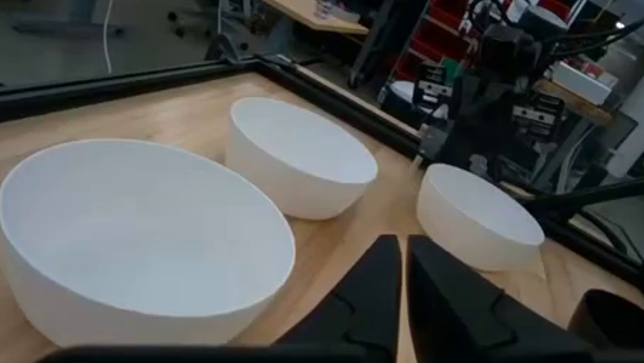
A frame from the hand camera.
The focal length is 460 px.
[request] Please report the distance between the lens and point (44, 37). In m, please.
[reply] Roughly 2.726 metres from the viewpoint.
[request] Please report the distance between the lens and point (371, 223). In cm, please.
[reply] About 50.0 centimetres from the camera.
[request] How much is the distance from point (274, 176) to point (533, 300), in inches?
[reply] Around 13.1 inches, point to point.
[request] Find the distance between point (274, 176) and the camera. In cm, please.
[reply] Its depth is about 41.1 centimetres.
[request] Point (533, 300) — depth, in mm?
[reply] Estimated at 511 millimetres.
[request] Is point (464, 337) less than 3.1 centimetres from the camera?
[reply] no
